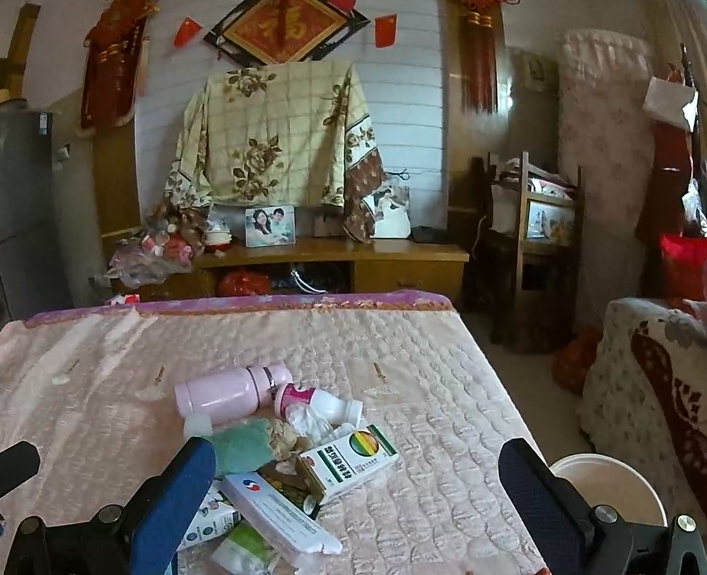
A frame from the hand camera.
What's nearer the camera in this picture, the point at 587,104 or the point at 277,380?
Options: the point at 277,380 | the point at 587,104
the point at 277,380
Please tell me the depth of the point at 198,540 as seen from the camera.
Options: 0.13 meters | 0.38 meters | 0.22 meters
0.22 meters
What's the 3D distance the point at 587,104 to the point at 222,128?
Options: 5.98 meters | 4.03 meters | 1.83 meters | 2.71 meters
1.83 meters
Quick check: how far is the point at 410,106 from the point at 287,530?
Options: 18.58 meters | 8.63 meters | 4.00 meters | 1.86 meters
1.86 meters
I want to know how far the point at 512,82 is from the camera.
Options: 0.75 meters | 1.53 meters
1.53 meters
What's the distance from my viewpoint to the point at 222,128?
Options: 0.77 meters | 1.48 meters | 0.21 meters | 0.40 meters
1.48 meters
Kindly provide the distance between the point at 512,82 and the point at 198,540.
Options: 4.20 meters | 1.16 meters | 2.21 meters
2.21 meters
